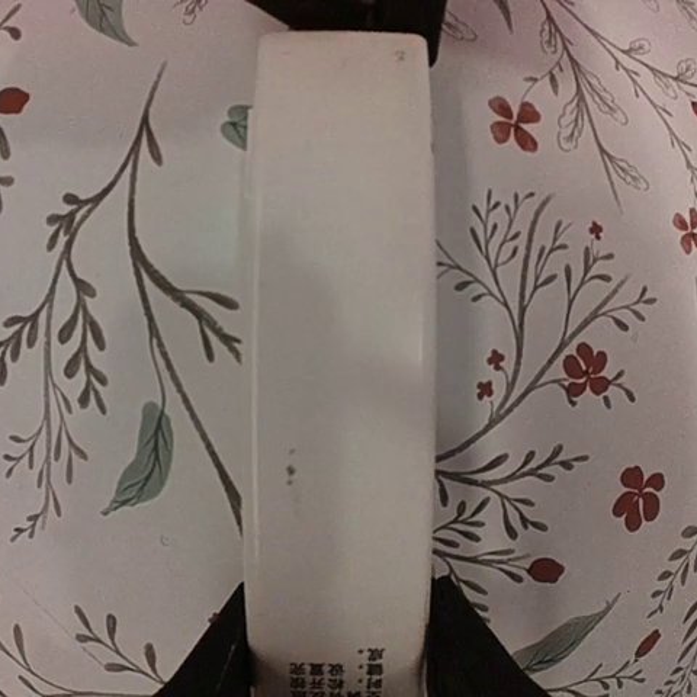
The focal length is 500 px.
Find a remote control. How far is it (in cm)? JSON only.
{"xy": [337, 334], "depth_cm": 6.9}
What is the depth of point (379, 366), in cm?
6.9
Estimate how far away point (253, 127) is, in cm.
7.0
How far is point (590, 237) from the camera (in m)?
0.101
